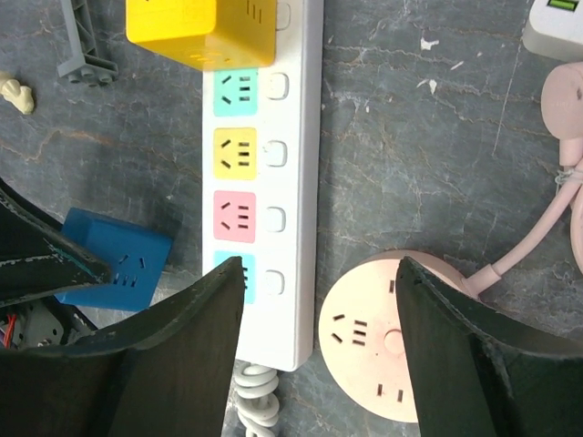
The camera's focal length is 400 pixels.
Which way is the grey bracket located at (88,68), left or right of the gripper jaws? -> That's left.
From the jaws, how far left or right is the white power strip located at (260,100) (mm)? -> 39 millimetres left.
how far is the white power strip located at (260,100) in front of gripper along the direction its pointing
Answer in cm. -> Around 13.5 centimetres forward.
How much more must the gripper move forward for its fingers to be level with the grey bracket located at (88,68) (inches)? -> That'd be 8.2 inches.
